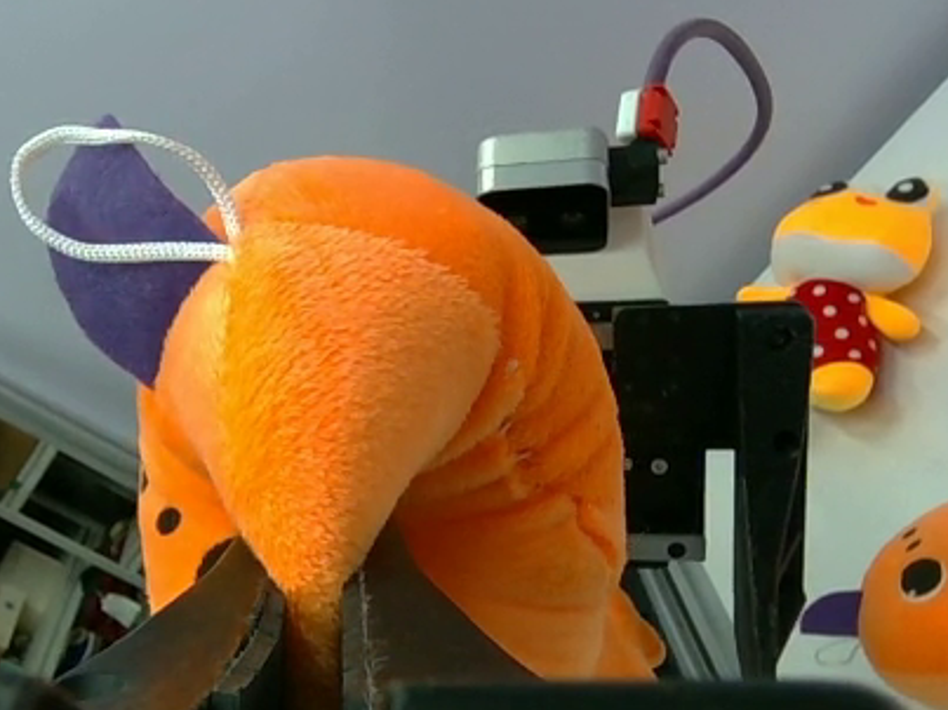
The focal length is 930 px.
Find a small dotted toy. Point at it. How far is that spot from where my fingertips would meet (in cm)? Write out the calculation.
Where the fingertips would meet: at (329, 503), depth ≈ 14.9 cm
Small dotted toy: at (852, 245), depth ≈ 66.7 cm
Ahead = object depth − fingertip depth = 66.7 − 14.9 = 51.8 cm
Right of the fingertips ≈ 35.9 cm
Down from the fingertips ≈ -11.9 cm
Straight-line distance = √(ahead² + right² + down²) = √(51.8² + 35.9² + (-11.9)²) = 64.1 cm
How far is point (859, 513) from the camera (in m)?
0.627
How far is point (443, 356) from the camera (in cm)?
12.1
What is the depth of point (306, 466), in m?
0.109
